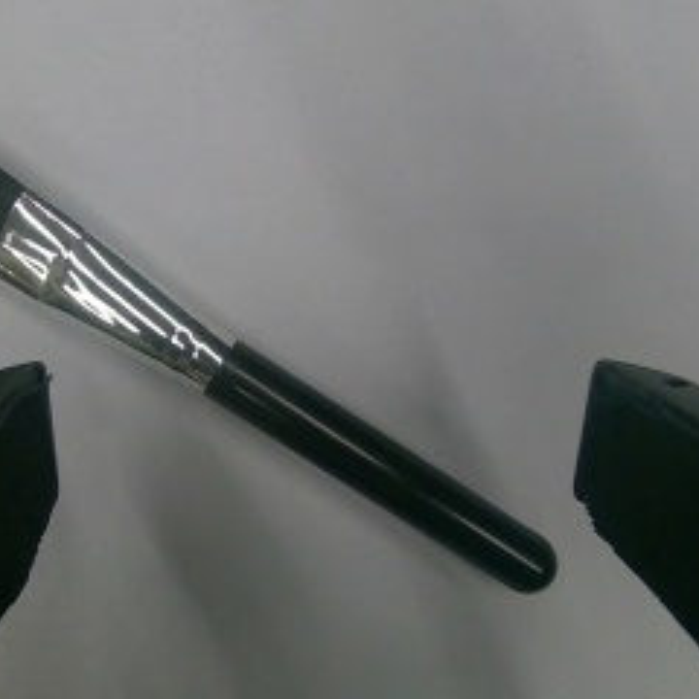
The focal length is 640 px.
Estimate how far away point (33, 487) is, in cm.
8.7
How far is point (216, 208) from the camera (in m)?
0.123
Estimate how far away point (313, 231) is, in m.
0.124
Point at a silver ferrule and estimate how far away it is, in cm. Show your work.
Location: (50, 260)
Endpoints: (3, 232), (225, 349)
Size in pixels = sqrt((225 - 3)^2 + (349 - 232)^2) = 251 px
True size: about 4.5 cm
Distance = focal length * true size / size in pixels = 640 * 4.5 / 251 = 11.5 cm
